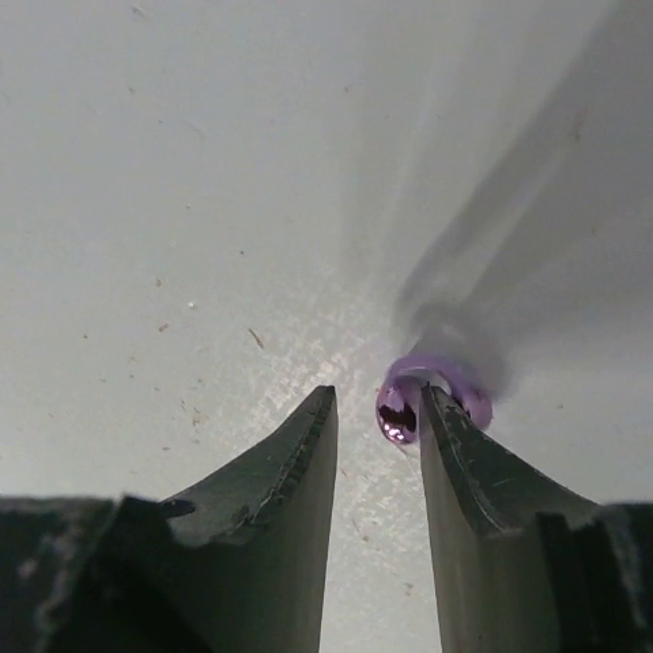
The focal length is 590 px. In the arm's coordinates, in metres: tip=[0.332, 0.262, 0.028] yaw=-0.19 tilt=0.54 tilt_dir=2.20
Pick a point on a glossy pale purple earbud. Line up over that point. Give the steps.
Glossy pale purple earbud: pixel (397, 397)
Spot straight below the gripper: (399, 367)
Gap right in the image ≈ 0.001 m
Gap up in the image ≈ -0.007 m
Image right, in the arm's axes = (cos(yaw), sin(yaw)) = (cos(-0.19), sin(-0.19)) = (0.982, -0.189)
Image up, in the arm's axes = (-sin(yaw), cos(yaw)) = (0.189, 0.982)
Move = gap right × image right + gap up × image up = 0.001 × (0.982, -0.189) + (-0.007) × (0.189, 0.982) = (0.000, -0.007) m
New position = tip + move = (0.332, 0.262) + (0.000, -0.007) = (0.332, 0.255) m
Distance to move = √(0.000² + (-0.007)²) = 0.007 m
Already lined up (within 0.02 m)? 0.007 < 0.02, so yes
